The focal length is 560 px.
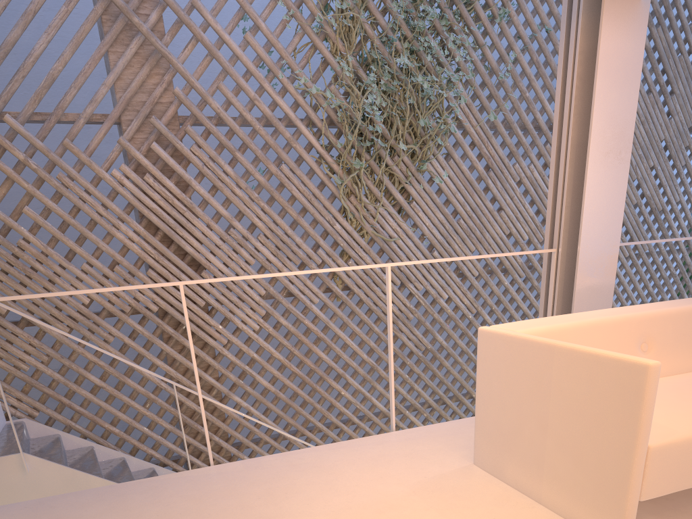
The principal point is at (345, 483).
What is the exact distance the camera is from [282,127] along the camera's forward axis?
8.48ft

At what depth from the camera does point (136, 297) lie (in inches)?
100

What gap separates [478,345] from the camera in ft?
4.34

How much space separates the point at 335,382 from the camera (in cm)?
317

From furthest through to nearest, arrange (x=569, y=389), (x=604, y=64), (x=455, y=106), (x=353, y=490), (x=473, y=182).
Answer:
(x=473, y=182) > (x=455, y=106) > (x=604, y=64) > (x=353, y=490) > (x=569, y=389)

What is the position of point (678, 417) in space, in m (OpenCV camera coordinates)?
(0.63, -0.12, 1.05)

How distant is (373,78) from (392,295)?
39.4 inches

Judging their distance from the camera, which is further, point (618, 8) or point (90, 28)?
point (90, 28)

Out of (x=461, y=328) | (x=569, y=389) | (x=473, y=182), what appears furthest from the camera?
(x=461, y=328)

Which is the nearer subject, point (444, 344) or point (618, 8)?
point (618, 8)

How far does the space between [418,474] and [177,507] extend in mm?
596

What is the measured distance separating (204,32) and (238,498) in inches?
88.6

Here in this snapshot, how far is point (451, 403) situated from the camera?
3.59 metres

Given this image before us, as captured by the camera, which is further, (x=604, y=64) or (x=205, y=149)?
(x=205, y=149)

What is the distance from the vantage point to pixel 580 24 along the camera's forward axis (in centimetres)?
147

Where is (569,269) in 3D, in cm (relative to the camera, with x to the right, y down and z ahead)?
(70, -66, 173)

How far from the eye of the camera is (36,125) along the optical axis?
11.2 ft

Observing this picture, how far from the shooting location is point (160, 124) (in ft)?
7.76

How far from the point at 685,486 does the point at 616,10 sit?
4.16 feet

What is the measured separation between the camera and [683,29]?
11.4 feet

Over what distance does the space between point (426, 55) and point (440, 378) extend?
1639 millimetres

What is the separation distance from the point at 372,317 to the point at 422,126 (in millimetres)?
1749

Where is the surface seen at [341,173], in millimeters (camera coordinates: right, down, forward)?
(-22, -1549, 2781)
